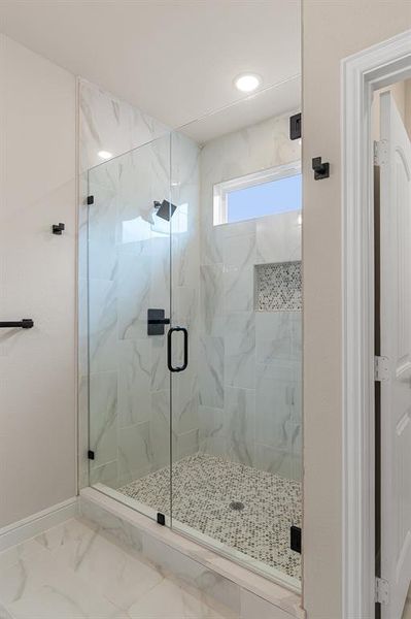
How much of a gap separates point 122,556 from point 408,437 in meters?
1.47

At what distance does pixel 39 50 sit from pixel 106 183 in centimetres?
76

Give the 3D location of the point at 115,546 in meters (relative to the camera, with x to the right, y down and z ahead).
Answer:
(-0.46, 1.22, 1.90)

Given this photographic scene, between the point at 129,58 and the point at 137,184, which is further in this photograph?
the point at 137,184

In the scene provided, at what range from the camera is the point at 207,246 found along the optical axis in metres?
2.74

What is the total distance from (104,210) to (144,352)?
0.97 metres

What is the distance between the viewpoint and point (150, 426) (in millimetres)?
2492

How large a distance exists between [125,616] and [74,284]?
166 centimetres

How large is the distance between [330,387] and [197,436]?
1736 mm

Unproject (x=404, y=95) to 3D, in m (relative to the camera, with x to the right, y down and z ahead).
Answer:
(1.13, -1.21, 2.08)

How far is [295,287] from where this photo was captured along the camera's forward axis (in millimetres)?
2467

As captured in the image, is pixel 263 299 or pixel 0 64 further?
pixel 263 299

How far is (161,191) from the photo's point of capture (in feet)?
8.29

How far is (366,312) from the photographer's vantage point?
3.88ft

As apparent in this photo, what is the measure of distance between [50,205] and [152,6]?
3.67 feet

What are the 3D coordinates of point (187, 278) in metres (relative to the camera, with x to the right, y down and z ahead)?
(-0.13, -0.23, 2.69)

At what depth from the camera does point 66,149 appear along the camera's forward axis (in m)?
2.19

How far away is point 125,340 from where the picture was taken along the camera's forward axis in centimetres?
246

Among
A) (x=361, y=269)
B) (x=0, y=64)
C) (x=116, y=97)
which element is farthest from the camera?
(x=116, y=97)

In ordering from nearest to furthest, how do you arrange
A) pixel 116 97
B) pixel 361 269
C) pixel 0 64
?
pixel 361 269 < pixel 0 64 < pixel 116 97

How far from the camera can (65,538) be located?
197cm

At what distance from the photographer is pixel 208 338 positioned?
9.17ft

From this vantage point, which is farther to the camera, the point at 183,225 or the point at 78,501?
the point at 183,225
